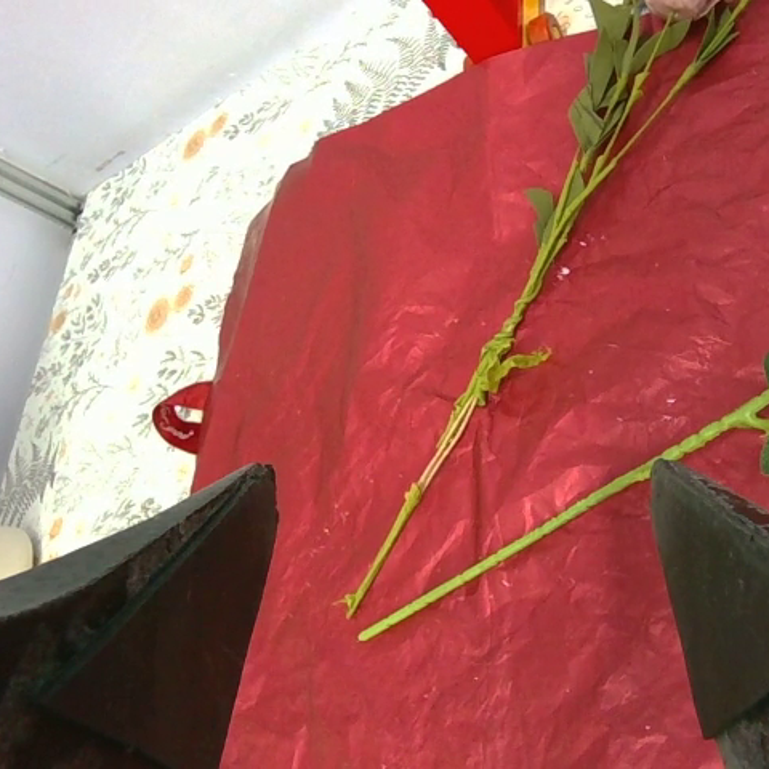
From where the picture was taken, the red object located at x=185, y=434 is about 52.7 cm away.
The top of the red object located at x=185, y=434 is 1.9 cm above the tabletop.
